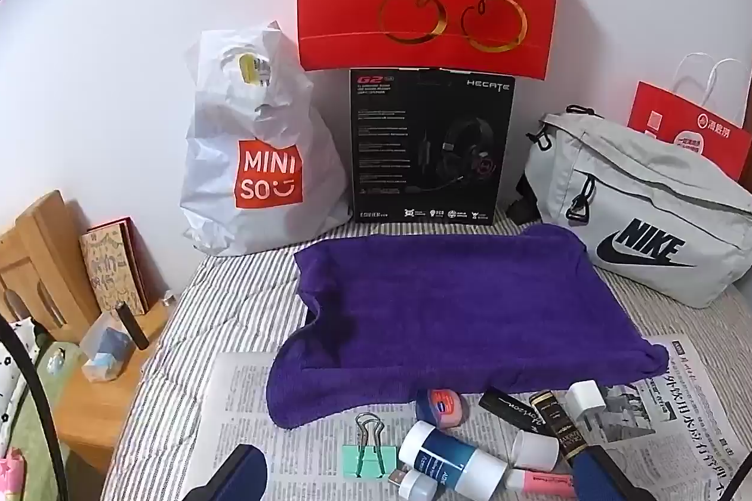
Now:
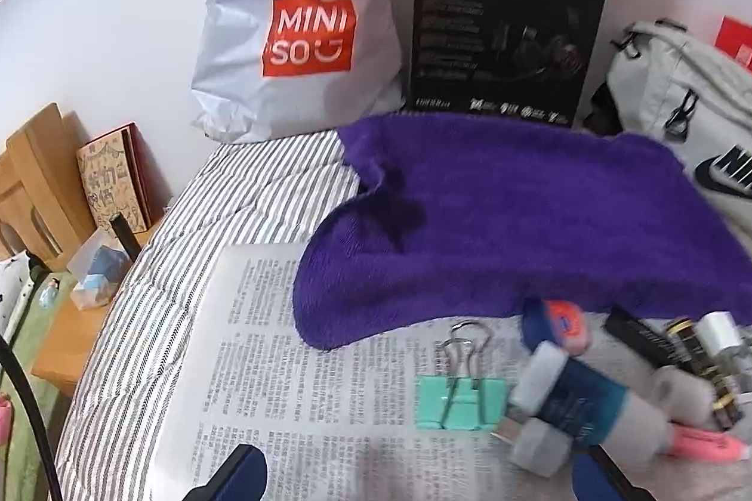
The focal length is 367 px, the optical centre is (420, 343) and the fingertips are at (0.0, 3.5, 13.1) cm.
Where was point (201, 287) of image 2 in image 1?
[204, 383]
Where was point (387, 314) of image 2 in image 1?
[328, 404]
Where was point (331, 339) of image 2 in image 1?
[292, 422]
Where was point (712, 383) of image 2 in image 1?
[562, 439]
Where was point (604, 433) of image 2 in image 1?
[456, 479]
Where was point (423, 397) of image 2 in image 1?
[346, 458]
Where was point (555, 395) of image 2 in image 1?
[422, 456]
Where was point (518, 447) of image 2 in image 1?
[401, 488]
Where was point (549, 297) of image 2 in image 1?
[436, 387]
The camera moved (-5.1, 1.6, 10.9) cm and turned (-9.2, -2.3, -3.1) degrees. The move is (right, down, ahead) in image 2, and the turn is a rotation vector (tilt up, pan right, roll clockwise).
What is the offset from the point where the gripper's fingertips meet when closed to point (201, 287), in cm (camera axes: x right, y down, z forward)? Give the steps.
Match in image 1: (204, 383)
Lens distortion: too large to triangulate
Depth ≈ 21.9 cm
Right of the camera ≈ -15.2 cm
Down from the camera ≈ -3.9 cm
From the fingertips = (right, down, depth) − fingertips = (-15.2, -3.9, 21.9) − (0.0, 3.5, 13.1) = (-15.2, -7.4, 8.8) cm
If I closed now, would that point be between the fingertips? no
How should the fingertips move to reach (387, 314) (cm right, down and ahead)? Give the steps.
Match in image 1: (328, 404)
Lens distortion: too large to triangulate
Depth ≈ 19.9 cm
Right of the camera = (x − centre x) × depth / focal length = (387 − 420) × 19.9 / 367 = -1.8 cm
Down from the camera = (y − centre y) × depth / focal length = (314 − 343) × 19.9 / 367 = -1.6 cm
From the fingertips = (right, down, depth) − fingertips = (-1.8, -1.6, 19.9) − (0.0, 3.5, 13.1) = (-1.8, -5.1, 6.8) cm
If I closed now, would that point be between the fingertips? no
